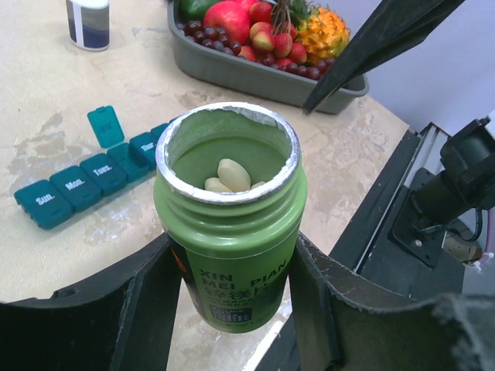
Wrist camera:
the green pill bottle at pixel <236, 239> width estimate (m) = 0.043
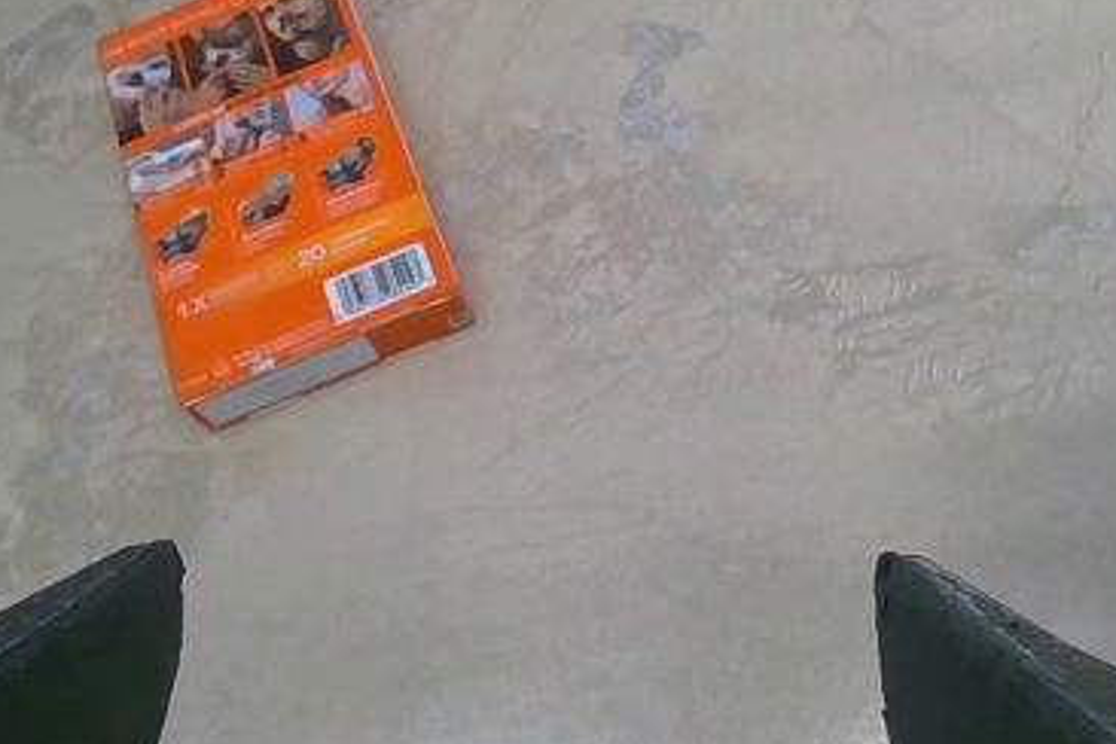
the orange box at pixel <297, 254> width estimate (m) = 0.097
